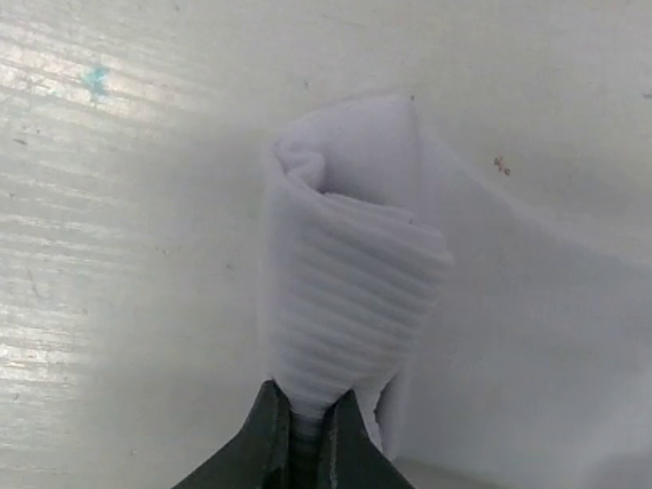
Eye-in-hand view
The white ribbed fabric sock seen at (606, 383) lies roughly 9.7 cm from the fingertips.
